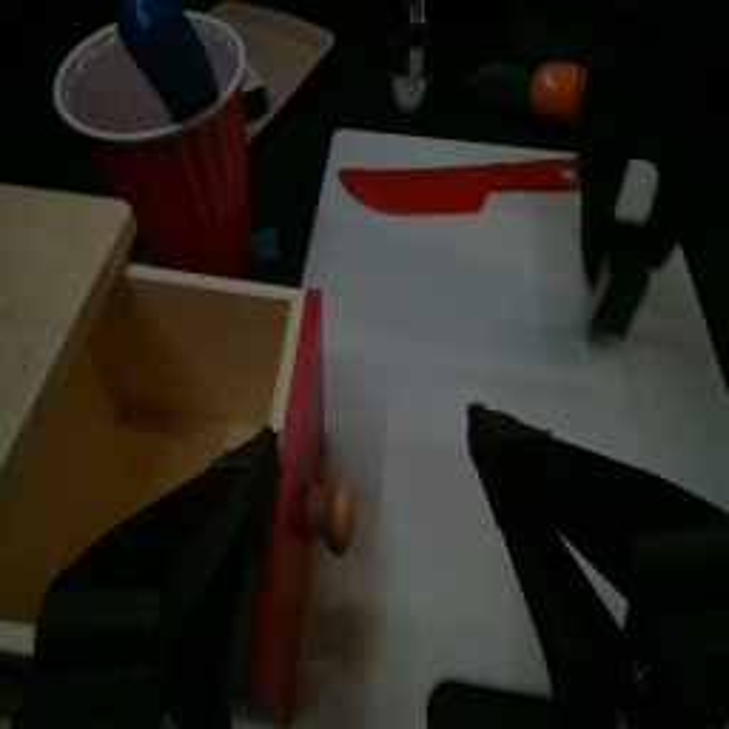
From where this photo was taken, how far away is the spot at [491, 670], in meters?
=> 0.19 m
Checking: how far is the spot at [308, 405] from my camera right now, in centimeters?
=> 17 cm
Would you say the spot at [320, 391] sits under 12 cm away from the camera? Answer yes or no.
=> No
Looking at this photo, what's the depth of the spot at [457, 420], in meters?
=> 0.25 m
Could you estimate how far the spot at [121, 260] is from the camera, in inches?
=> 7 in
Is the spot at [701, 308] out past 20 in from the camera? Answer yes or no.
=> No
